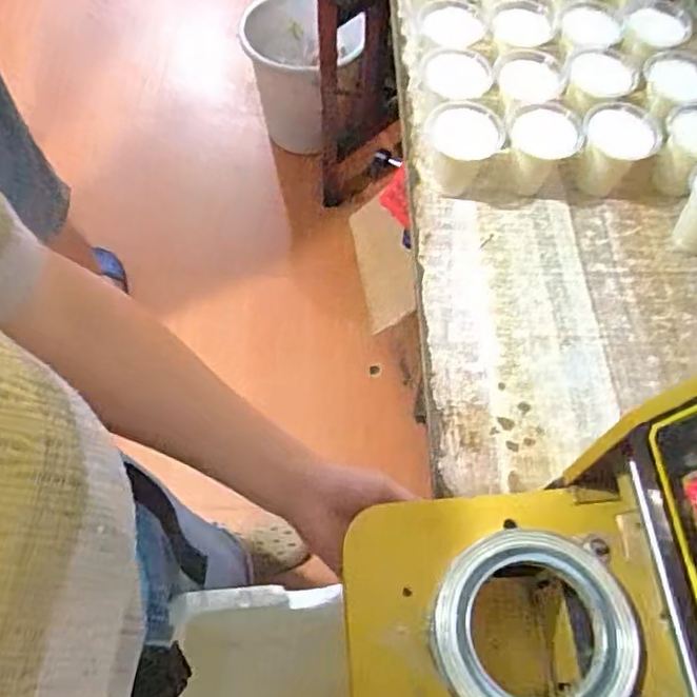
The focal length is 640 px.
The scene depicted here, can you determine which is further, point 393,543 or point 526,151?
point 526,151

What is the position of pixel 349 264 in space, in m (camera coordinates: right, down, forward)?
(0.001, -0.190, 1.448)

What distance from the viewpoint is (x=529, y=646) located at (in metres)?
0.530

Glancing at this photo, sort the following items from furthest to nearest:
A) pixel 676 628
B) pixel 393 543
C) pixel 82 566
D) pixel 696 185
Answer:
pixel 696 185 → pixel 393 543 → pixel 676 628 → pixel 82 566

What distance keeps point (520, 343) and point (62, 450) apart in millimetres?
564

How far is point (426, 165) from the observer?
0.826 meters

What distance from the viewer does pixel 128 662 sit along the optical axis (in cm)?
35.7

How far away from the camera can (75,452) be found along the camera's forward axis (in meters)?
0.260

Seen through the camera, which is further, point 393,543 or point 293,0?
point 293,0

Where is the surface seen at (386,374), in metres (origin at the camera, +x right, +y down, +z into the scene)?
(0.088, 0.059, 1.460)

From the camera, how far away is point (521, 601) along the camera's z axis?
0.551m

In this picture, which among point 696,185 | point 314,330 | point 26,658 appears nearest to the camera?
point 26,658

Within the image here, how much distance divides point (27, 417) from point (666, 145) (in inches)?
31.25

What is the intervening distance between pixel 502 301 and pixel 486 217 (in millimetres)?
120

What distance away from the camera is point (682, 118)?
0.761 meters

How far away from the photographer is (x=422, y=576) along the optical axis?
44.2 centimetres

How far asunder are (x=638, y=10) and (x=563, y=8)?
9.4 cm

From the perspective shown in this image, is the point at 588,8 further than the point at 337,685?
Yes

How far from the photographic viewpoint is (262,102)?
1.829 m

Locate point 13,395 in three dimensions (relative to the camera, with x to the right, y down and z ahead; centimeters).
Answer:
(-12.7, 1.8, 24.1)

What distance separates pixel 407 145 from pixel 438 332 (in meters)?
0.297

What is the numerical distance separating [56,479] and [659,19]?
91.9 cm

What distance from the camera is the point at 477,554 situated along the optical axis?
443mm
